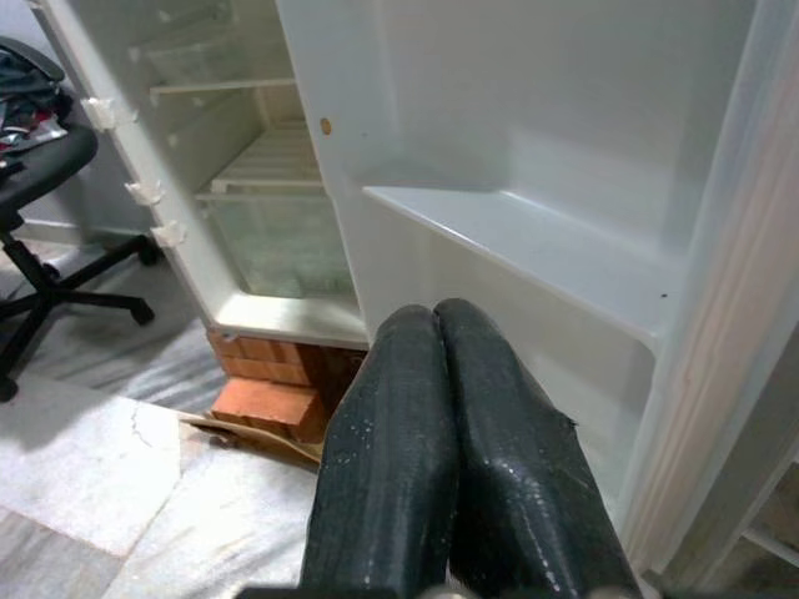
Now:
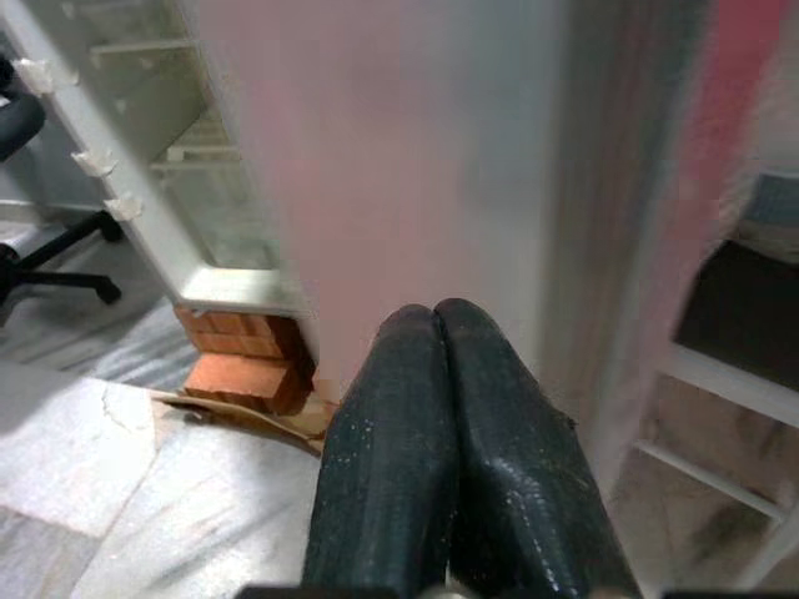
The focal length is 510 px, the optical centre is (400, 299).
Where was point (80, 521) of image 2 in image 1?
[104, 539]
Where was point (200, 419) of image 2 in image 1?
[225, 443]
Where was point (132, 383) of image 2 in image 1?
[161, 404]
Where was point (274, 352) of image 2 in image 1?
[301, 379]
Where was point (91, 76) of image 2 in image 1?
[149, 114]
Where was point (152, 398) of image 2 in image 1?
[180, 420]
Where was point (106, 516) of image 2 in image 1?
[130, 535]
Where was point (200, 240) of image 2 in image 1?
[236, 267]
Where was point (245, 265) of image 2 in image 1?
[277, 293]
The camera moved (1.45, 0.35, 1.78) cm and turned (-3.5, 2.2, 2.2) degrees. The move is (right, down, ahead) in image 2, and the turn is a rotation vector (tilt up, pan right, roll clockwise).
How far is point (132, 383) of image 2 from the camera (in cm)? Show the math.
Match in image 1: (161, 404)
Lens distortion: small
With the camera's turn undone = (161, 404) rotated by (3.5, -2.2, -2.2) degrees = (143, 383)
Parallax in x = 143 − 132 = 11 px
Pixels from centre = 143 − 400 = -257 px
Depth = (focal length × move right − pixels from centre × move ahead) / parallax = (510 × 1.45 − (-257) × 1.78) / 11 = (739.5 − (-457.46)) / 11 = 1196.96 / 11 = 108.8 cm
